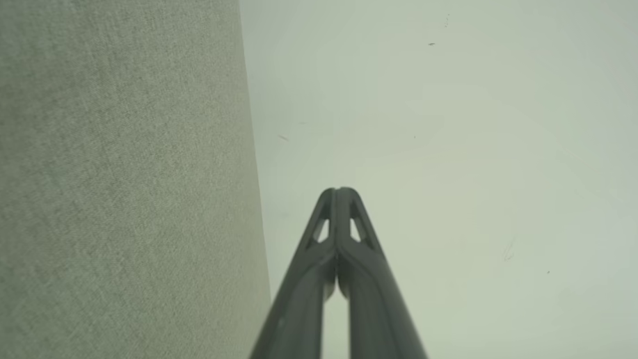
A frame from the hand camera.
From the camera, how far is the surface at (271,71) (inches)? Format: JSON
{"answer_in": 21.2}

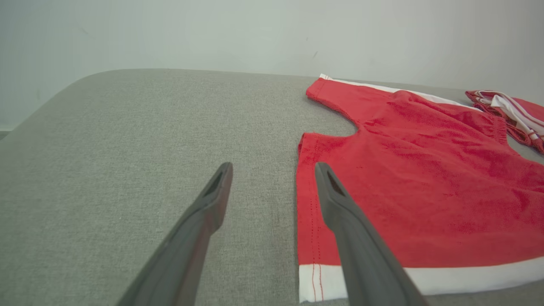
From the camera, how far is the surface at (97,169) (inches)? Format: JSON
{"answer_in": 7.3}

